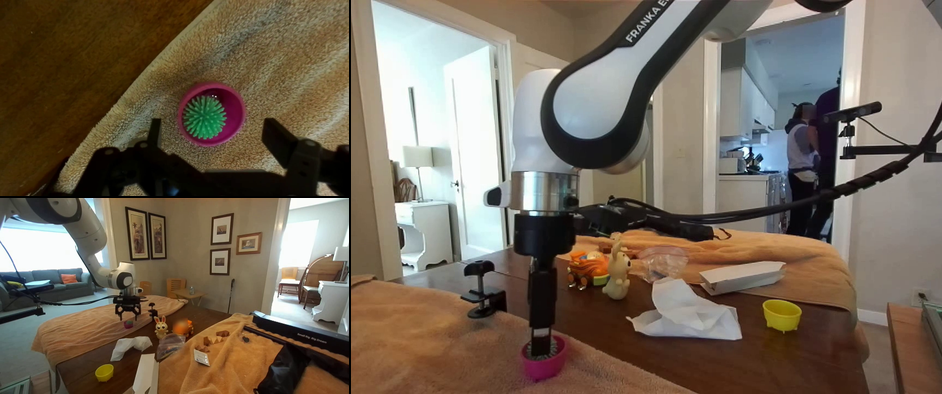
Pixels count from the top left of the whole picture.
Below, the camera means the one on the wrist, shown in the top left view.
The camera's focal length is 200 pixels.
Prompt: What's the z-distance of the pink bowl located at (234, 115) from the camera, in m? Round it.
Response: 0.18m.

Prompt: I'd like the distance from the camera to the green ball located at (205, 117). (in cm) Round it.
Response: 17cm.

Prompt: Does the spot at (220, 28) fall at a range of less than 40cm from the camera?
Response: Yes.

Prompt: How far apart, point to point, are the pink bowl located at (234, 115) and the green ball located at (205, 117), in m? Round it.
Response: 0.03m.

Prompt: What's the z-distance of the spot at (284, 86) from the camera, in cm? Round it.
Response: 20cm.

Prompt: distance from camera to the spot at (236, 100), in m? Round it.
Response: 0.17m.

